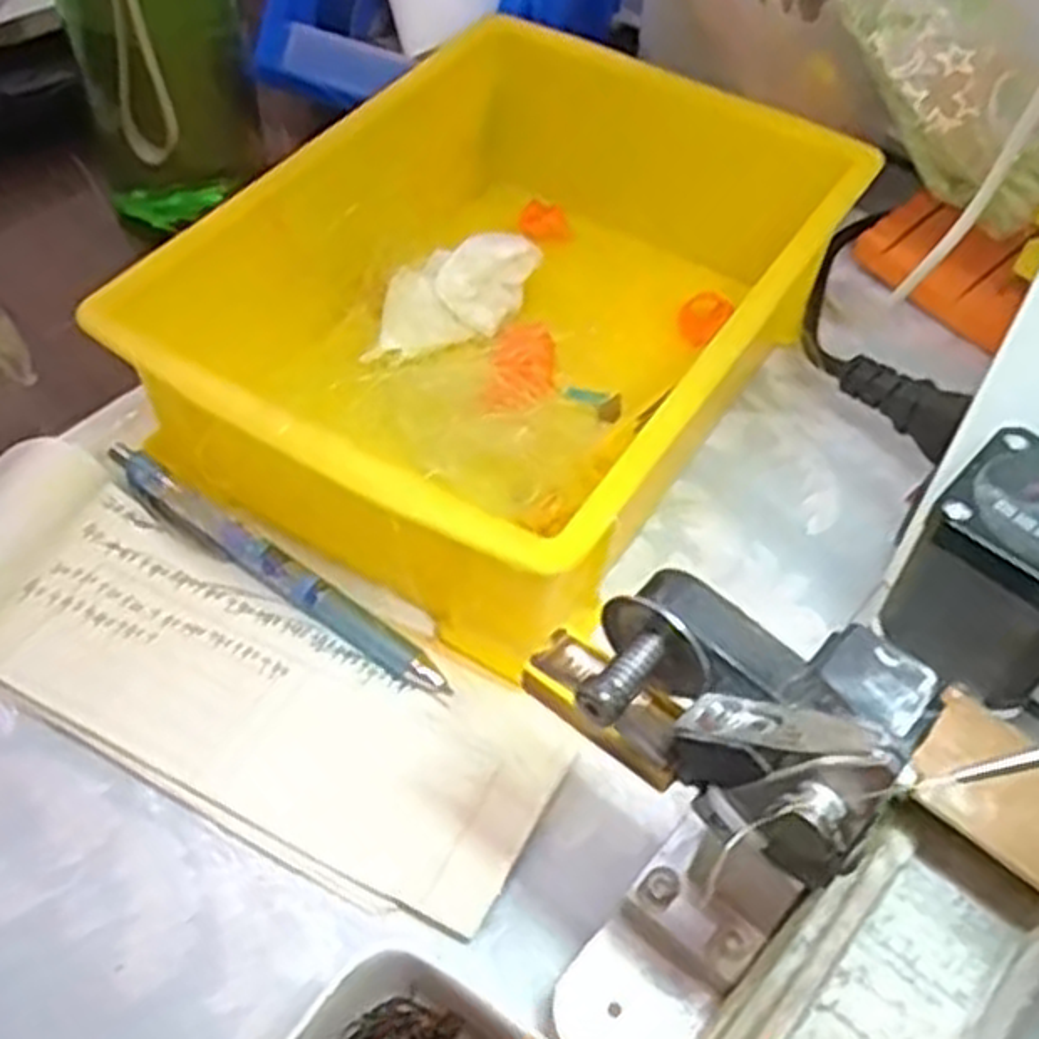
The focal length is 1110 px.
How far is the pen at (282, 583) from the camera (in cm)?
36.0
